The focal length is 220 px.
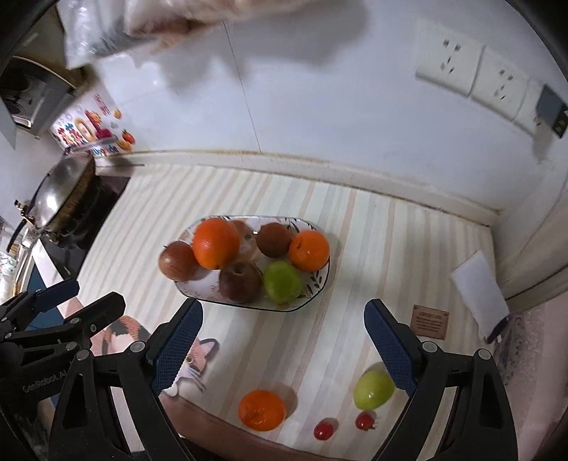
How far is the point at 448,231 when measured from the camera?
0.348m

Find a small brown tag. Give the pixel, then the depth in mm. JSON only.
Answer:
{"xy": [429, 321], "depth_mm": 281}

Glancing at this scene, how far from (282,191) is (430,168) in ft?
0.973

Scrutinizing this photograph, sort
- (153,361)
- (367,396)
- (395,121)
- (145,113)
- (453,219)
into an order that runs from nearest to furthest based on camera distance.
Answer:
1. (153,361)
2. (367,396)
3. (395,121)
4. (453,219)
5. (145,113)

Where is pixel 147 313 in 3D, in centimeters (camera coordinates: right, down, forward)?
(-26.2, 14.1, 35.1)

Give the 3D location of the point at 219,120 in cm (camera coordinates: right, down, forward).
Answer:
(-12.9, -24.4, 38.5)

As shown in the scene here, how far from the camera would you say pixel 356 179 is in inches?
15.90

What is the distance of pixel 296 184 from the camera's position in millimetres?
444

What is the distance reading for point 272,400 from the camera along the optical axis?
23.3 centimetres

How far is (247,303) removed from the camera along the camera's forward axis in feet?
1.019

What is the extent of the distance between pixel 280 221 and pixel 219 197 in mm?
167

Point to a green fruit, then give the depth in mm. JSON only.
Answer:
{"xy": [372, 389], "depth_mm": 218}

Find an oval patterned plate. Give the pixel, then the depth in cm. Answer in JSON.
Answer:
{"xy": [319, 287], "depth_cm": 31.3}

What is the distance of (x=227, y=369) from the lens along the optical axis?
0.292m

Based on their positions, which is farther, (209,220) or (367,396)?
(209,220)

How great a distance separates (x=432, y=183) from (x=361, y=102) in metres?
0.210

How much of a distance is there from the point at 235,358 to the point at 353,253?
258mm

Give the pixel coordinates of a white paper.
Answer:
(479,287)

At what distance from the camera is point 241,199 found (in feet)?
1.456

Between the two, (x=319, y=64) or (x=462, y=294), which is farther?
(x=462, y=294)

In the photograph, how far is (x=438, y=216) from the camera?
0.365m
